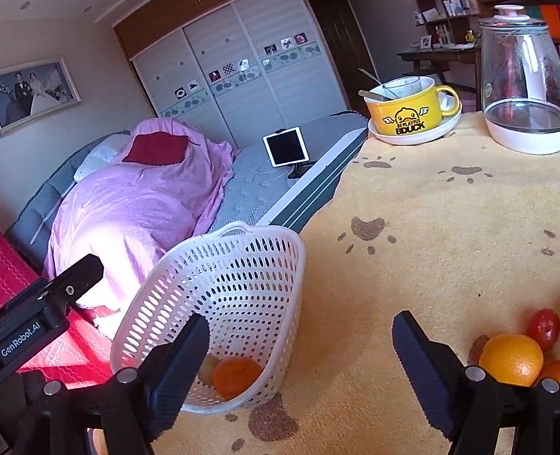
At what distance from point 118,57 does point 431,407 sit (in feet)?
13.71

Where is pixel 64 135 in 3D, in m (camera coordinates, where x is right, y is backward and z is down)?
(-1.853, -1.864, -0.799)

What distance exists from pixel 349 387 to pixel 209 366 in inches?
4.66

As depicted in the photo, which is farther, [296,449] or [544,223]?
[544,223]

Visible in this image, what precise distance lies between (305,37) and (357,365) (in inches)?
144.03

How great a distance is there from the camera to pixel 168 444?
182 mm

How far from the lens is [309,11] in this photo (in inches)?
108.46

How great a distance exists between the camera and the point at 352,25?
13.890 feet

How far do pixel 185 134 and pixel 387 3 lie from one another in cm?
308.2

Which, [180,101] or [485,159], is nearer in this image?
[485,159]

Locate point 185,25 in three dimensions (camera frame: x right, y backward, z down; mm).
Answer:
(-1238, -2848, -2546)

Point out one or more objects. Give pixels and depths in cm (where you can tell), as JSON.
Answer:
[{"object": "glass kettle", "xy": [524, 80]}, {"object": "pink duvet", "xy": [139, 207], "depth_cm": 114.7}, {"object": "red tomato", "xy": [543, 327]}, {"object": "yellow duck mug", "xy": [406, 111], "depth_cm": 39.7}]

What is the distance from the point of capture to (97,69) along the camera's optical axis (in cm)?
241.1

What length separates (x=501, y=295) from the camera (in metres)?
0.17

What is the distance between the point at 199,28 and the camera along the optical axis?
2.90 meters

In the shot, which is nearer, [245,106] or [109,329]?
[109,329]

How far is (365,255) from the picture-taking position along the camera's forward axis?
283mm

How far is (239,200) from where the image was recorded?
1.48 meters
